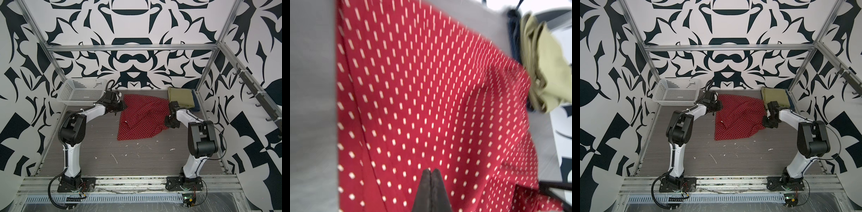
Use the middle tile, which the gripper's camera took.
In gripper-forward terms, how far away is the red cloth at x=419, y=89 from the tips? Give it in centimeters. Roughly 9.8 cm
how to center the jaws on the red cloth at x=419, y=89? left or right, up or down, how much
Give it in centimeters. Left: 1.0 cm, up: 2.3 cm
